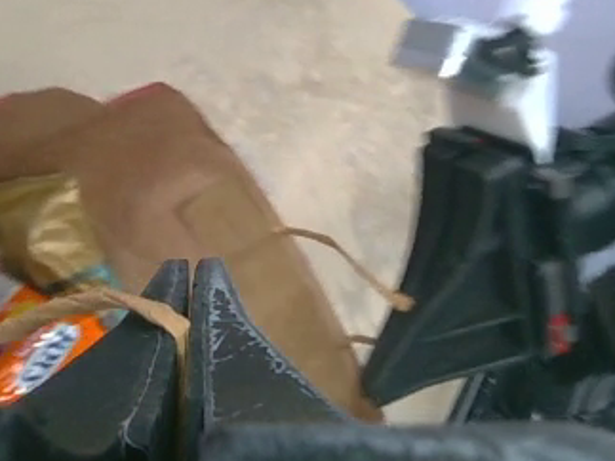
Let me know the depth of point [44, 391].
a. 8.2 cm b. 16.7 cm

a.

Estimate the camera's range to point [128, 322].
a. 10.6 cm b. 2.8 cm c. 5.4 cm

a.

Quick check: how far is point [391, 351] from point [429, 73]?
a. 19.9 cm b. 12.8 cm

b.

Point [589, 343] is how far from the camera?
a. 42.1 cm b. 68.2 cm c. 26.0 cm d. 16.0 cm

b.

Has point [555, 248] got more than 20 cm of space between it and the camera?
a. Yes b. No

a.

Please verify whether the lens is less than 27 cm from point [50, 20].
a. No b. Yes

a.

